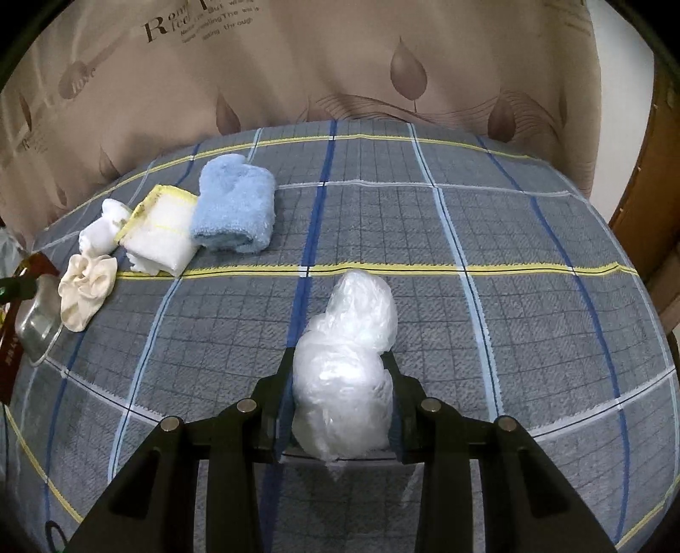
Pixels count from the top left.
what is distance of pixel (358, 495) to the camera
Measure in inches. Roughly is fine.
3 inches

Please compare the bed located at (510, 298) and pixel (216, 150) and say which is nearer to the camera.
the bed located at (510, 298)

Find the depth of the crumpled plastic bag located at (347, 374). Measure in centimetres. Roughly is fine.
9 centimetres

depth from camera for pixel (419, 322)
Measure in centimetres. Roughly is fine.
14 centimetres

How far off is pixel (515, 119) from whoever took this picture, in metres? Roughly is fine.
0.28 metres

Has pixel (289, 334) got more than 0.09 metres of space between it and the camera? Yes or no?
yes

